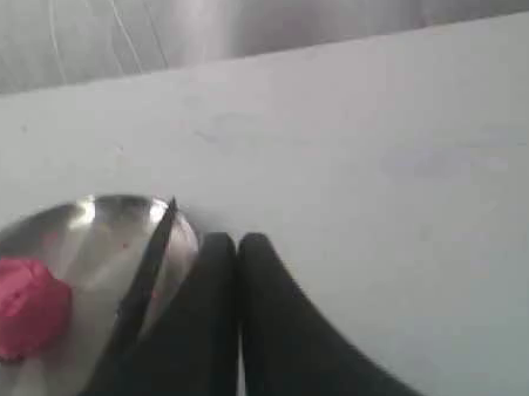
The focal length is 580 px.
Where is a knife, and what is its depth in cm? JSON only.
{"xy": [147, 274], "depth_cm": 46.0}
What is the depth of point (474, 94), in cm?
56.1
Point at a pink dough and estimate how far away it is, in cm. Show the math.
Pixel: (17, 307)
Opposite edges: (18, 257), (18, 361)
Apparent size = 361 - 257 = 104 px
Actual size ≈ 7.9 cm
Depth = focal length * actual size / apparent size = 580 * 7.9 / 104 = 44.1 cm
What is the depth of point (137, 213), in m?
0.524
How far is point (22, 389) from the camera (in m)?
0.395
